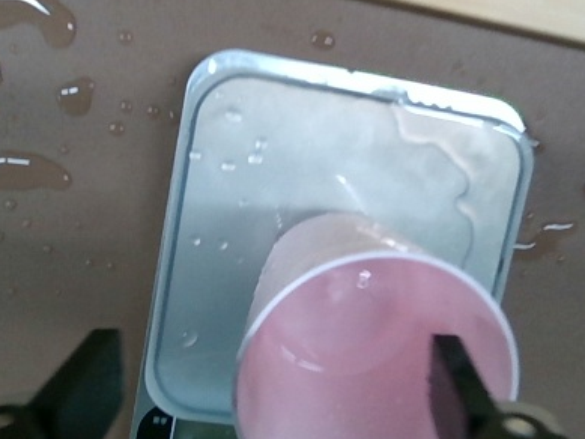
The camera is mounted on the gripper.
The end effector reaches the pink cup located at x=376, y=379 with its fingertips after moving 34 mm to the right, 26 mm down and 46 mm forward.
